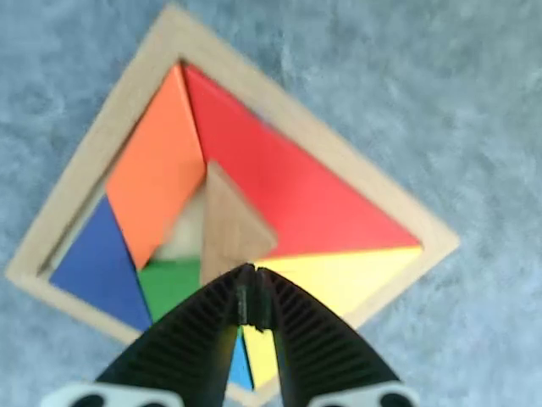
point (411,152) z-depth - 0.129 m.
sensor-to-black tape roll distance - Not in frame.
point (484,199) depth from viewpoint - 0.136 m.
